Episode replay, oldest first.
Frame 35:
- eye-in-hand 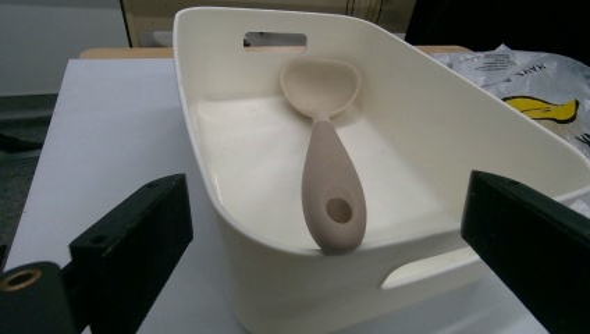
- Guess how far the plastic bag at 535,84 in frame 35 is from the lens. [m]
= 0.449
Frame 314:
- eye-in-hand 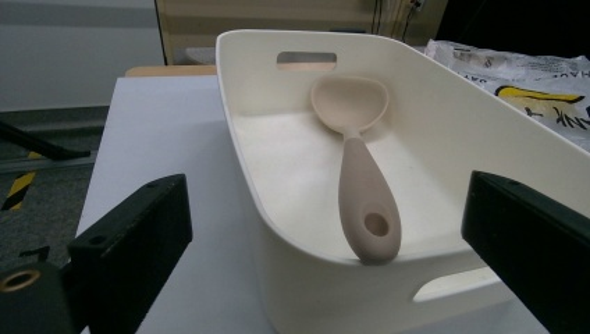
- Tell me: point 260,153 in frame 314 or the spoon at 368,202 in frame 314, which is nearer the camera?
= spoon at 368,202 in frame 314
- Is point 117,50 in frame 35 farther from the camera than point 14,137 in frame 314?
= No
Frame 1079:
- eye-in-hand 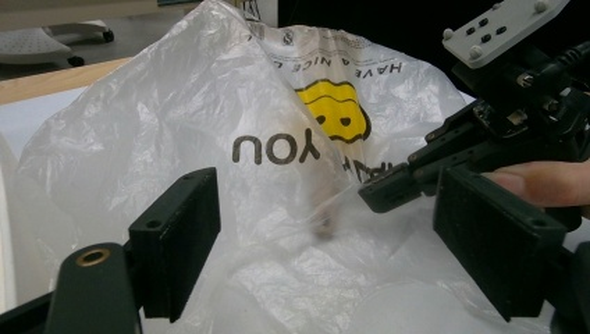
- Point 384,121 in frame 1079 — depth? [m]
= 0.331
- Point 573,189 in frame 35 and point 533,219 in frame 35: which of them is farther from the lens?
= point 573,189 in frame 35
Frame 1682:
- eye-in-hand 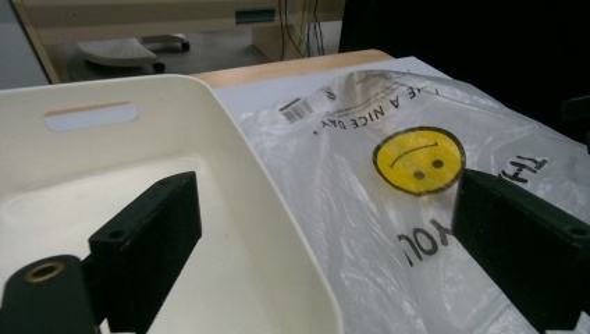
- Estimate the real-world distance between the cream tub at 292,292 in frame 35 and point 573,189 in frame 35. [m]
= 0.162
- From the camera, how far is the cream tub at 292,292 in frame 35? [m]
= 0.112
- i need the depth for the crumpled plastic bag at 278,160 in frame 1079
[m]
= 0.262
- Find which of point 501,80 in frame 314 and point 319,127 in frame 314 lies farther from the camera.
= point 501,80 in frame 314
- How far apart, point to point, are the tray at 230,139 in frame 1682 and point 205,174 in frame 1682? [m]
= 0.084
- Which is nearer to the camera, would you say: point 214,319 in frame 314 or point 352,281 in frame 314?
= point 352,281 in frame 314
